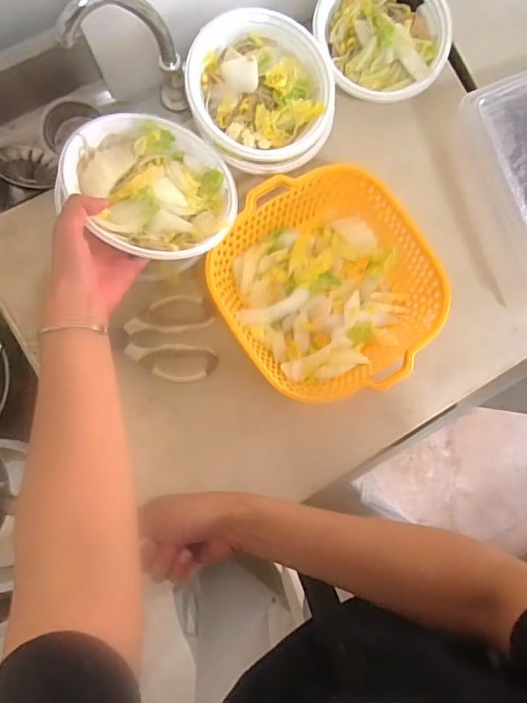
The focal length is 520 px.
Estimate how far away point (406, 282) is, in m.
0.540
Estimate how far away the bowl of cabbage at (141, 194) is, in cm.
54.3
